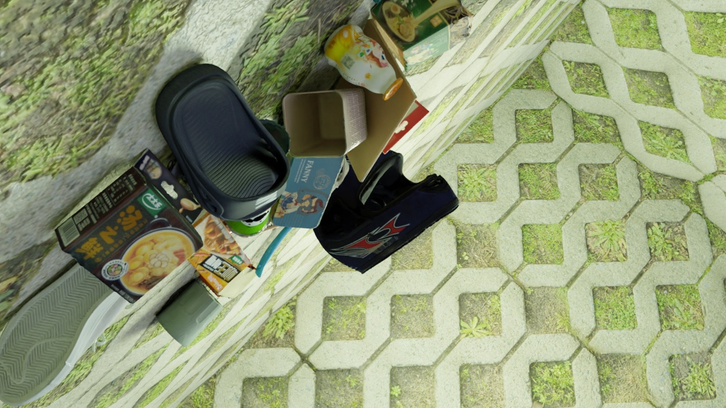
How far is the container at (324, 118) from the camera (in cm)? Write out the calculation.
Opposite edges: (283, 122), (366, 122)
True span parallel to the image plane ~ 11.8 cm
Apparent span = 366 - 283 = 83 px
Focal length ~ 600 px
Depth = focal length * true span / apparent span = 600 * 11.8 / 83 = 85.3 cm
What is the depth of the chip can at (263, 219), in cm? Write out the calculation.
Opposite edges: (279, 125), (241, 236)
True span parallel to the image plane ~ 17.3 cm
Apparent span = sqrt((279 - 241)**2 + (236 - 125)**2) = 117 px
Depth = focal length * true span / apparent span = 600 * 17.3 / 117 = 88.7 cm
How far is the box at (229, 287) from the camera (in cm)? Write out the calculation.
Opposite edges: (198, 273), (256, 275)
True span parallel to the image plane ~ 11.5 cm
Apparent span = sqrt((256 - 198)**2 + (275 - 273)**2) = 58 px
Depth = focal length * true span / apparent span = 600 * 11.5 / 58 = 119.0 cm
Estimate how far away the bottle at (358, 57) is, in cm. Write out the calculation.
Opposite edges: (333, 32), (394, 93)
True span parallel to the image plane ~ 11.2 cm
Apparent span = sqrt((394 - 333)**2 + (93 - 32)**2) = 86 px
Depth = focal length * true span / apparent span = 600 * 11.2 / 86 = 78.1 cm
